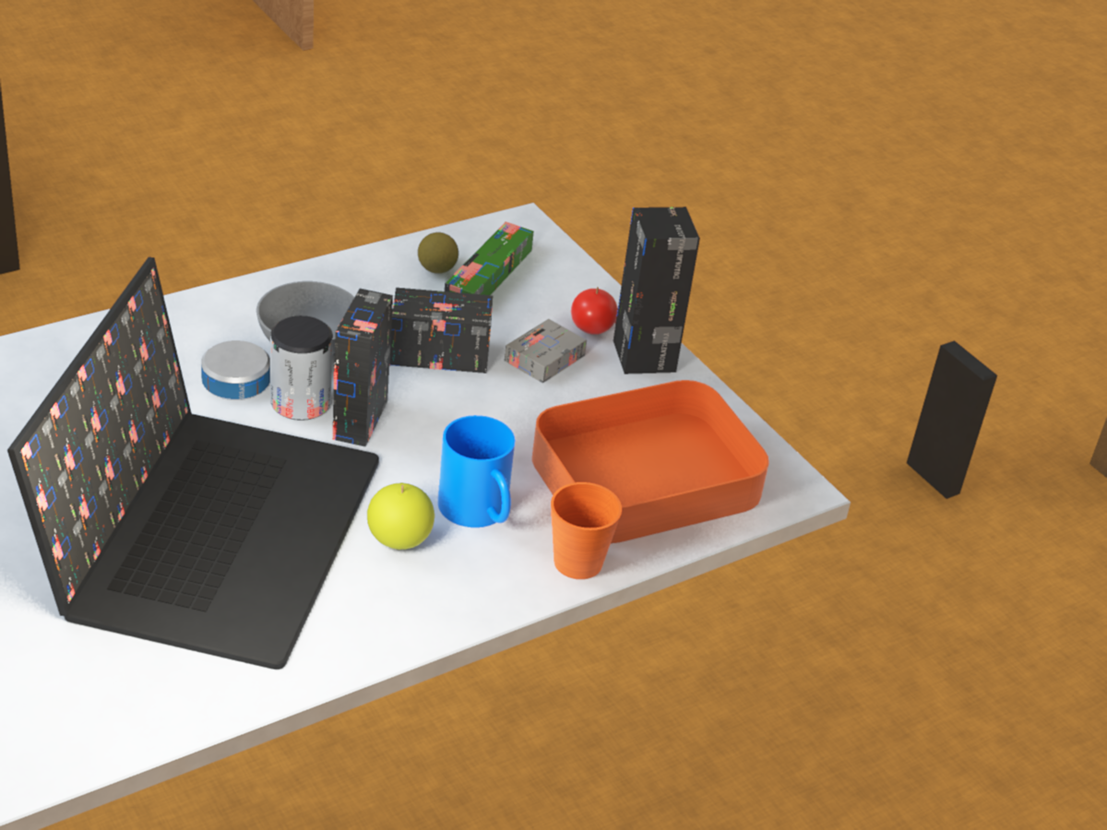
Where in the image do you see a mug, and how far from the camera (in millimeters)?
(480, 479), 2020 millimeters

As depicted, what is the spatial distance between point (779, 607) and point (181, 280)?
59.89 inches

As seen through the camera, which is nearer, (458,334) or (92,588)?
(92,588)

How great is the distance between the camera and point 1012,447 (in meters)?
3.750

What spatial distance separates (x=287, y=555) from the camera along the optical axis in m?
1.983

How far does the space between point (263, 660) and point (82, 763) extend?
8.33 inches

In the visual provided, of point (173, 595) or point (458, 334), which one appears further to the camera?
point (458, 334)

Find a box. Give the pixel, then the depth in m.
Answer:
[545, 350], 2.302 m

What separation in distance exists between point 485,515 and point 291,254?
210.7cm

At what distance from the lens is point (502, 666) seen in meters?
3.122

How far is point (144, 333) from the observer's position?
2017 mm

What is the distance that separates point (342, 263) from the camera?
2459 mm

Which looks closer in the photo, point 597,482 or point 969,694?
point 597,482

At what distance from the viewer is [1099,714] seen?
317.3cm

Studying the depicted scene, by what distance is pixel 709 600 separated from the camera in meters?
3.301

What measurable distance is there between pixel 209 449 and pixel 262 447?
0.201 ft

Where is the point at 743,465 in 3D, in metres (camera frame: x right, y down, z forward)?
(0.232, 0.062, 2.195)

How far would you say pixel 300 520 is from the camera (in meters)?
2.030

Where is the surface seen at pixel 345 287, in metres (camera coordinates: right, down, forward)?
(-0.280, -0.172, 2.415)
